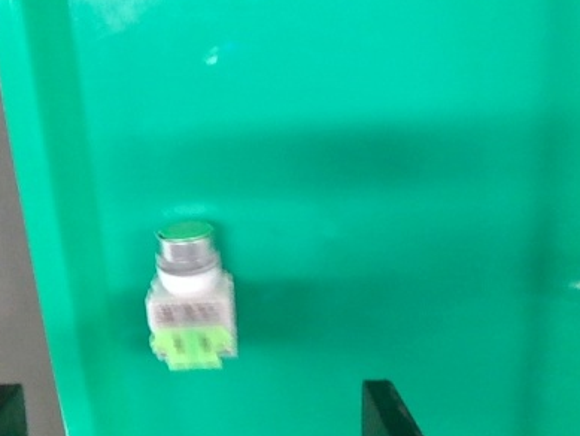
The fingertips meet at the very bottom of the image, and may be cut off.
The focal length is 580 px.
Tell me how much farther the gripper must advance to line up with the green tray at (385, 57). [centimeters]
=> 10.2 centimeters
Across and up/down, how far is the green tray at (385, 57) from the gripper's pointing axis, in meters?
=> 0.078 meters to the right, then 0.118 meters up
